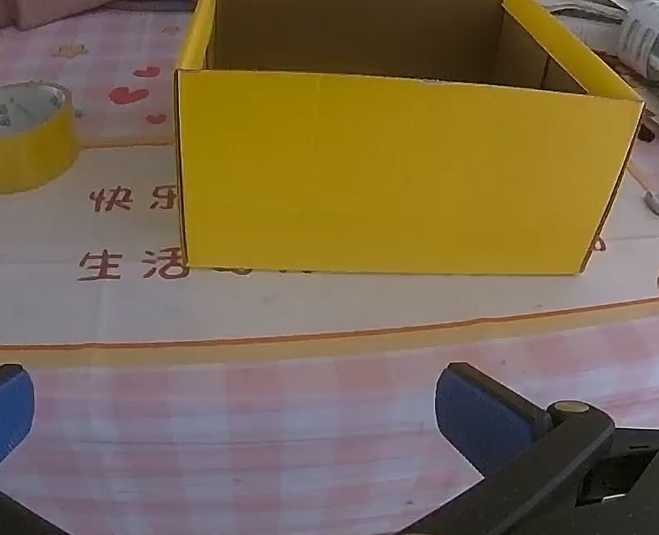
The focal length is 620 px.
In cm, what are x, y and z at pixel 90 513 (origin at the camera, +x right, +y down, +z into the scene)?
(-13.0, 14.2, 31.6)

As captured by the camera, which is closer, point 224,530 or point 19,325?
point 19,325

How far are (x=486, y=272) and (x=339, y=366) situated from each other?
111 millimetres

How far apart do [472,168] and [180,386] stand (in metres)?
0.176

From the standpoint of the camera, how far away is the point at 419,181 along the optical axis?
1.012ft

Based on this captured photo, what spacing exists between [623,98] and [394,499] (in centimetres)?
25.2

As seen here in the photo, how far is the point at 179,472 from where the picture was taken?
298 mm

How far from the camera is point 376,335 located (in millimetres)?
319

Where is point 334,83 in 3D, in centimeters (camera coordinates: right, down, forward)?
(0.4, -8.1, 27.0)

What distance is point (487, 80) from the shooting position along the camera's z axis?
498mm

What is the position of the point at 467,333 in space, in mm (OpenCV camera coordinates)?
(74, 36, 327)

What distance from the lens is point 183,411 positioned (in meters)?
0.279

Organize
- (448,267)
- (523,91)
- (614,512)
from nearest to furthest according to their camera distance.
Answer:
(614,512), (523,91), (448,267)

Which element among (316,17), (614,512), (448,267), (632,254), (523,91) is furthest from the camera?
(316,17)

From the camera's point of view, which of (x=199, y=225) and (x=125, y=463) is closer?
(x=125, y=463)

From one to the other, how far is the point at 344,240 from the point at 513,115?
11.0 centimetres

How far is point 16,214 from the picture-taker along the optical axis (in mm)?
357

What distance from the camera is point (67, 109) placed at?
0.384 m

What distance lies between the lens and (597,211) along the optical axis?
333mm

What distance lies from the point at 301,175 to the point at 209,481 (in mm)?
163

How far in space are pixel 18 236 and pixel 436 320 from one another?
0.248m

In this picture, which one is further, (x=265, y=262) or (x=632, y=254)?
(x=632, y=254)

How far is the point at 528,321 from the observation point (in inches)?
13.28
